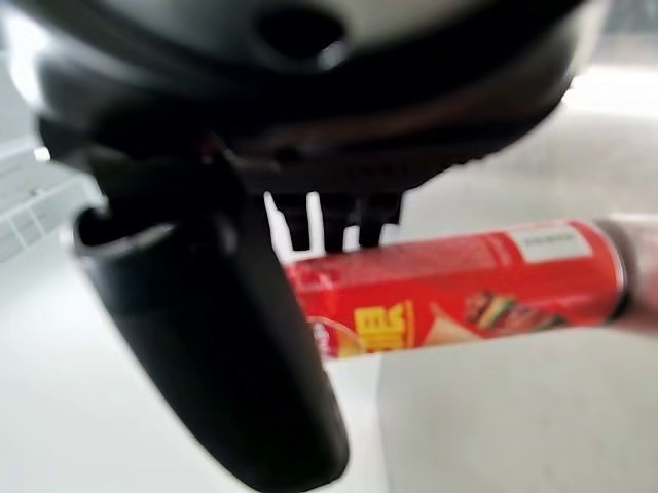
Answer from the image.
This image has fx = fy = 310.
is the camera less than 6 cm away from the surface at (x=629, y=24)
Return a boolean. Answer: false
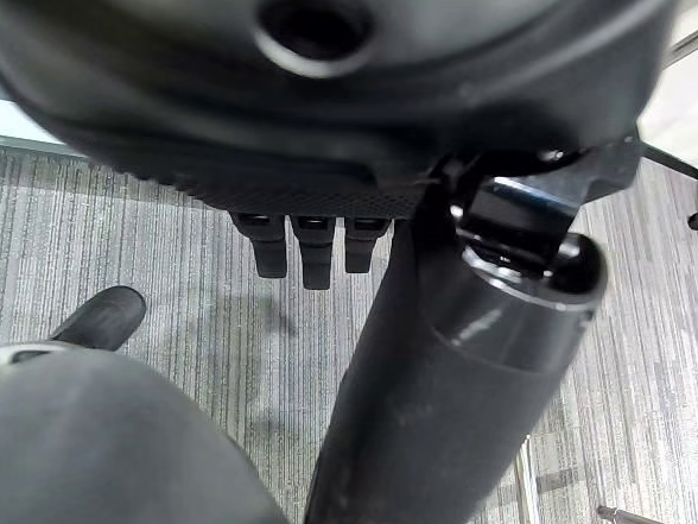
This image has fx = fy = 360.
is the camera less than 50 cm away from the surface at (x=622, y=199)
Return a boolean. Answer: false
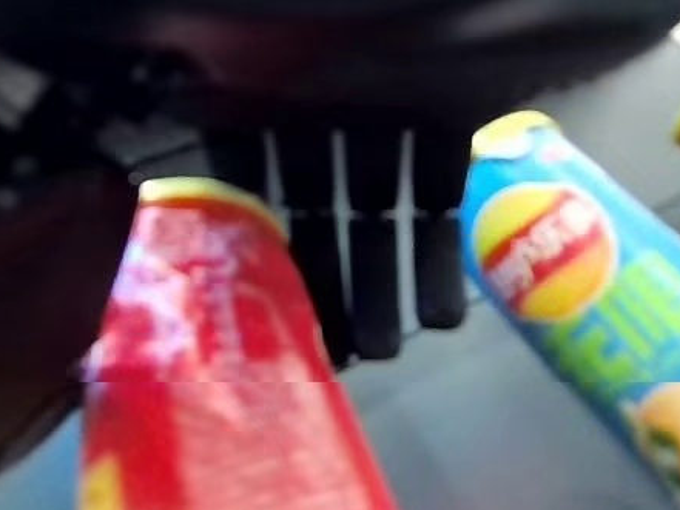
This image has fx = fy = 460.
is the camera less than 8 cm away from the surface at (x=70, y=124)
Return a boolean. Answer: true
